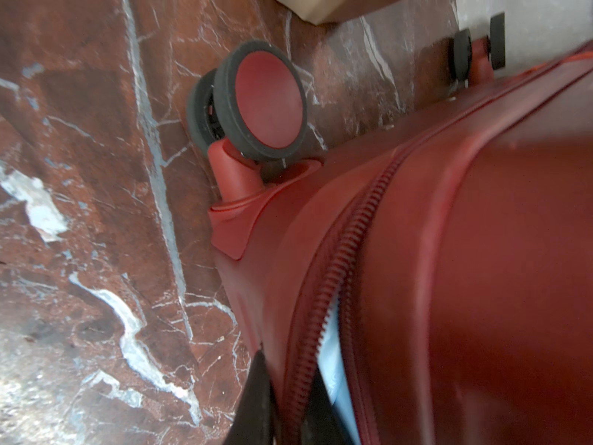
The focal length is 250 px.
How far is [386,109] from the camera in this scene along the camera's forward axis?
10.36 inches

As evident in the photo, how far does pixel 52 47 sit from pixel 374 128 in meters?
0.24

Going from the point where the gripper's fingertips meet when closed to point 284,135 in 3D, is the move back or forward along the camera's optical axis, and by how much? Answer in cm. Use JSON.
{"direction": "forward", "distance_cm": 3.4}

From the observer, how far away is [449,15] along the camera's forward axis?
31.8 centimetres

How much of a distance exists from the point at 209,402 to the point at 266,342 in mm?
143

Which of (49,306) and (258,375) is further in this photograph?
(49,306)

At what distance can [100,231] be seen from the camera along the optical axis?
0.424 ft

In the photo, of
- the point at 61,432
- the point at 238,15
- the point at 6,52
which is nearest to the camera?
the point at 6,52

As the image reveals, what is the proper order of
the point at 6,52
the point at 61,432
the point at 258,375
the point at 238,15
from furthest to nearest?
the point at 238,15 → the point at 61,432 → the point at 6,52 → the point at 258,375

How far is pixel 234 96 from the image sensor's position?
4.43 inches

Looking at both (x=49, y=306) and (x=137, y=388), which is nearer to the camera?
(x=49, y=306)

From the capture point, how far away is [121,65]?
0.13 metres

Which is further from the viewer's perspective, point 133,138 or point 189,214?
point 189,214

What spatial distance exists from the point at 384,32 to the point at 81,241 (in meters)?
0.30

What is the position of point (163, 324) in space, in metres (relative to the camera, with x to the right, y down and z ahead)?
(-0.083, 0.060, 0.153)

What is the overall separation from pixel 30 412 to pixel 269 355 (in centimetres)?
14.3

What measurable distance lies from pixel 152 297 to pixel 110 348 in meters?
0.03

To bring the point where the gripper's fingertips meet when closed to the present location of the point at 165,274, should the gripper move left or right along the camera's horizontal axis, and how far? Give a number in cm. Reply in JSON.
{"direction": "left", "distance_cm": 7.7}

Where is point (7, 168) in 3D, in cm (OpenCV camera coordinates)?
(-13.0, -2.3, 10.7)

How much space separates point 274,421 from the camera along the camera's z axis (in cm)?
6.4

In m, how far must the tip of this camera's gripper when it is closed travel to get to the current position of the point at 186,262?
0.10

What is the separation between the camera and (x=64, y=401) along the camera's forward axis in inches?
5.01

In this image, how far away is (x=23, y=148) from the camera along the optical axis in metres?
0.11

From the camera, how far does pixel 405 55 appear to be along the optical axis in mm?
272

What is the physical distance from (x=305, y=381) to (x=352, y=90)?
230mm

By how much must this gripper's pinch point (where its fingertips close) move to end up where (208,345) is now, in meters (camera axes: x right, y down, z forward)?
(-0.058, 0.030, 0.077)

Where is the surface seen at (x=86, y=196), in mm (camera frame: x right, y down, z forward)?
(-108, -13, 124)
